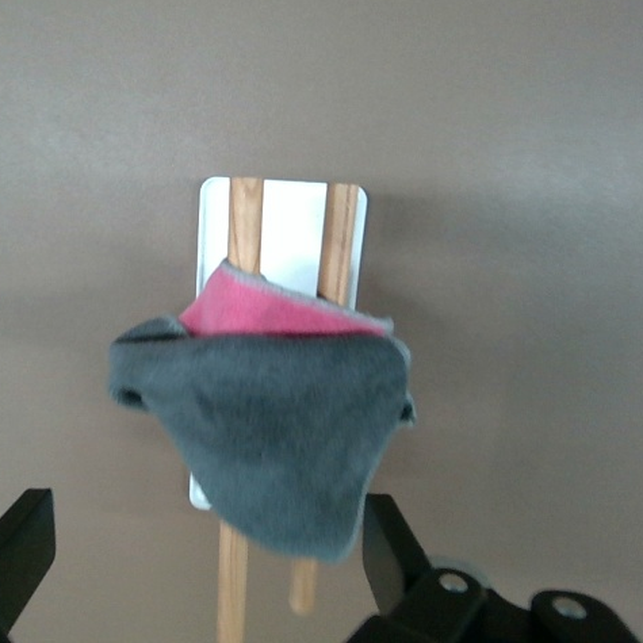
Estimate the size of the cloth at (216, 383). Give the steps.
Actual size ≈ 13.9 cm
Opposite edges: (118, 339), (380, 458)
Size in pixels = √((380 − 118)² + (458 − 339)²) = 288 px
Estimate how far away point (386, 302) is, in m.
0.36
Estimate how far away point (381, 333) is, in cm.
23.9
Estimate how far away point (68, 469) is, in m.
0.40
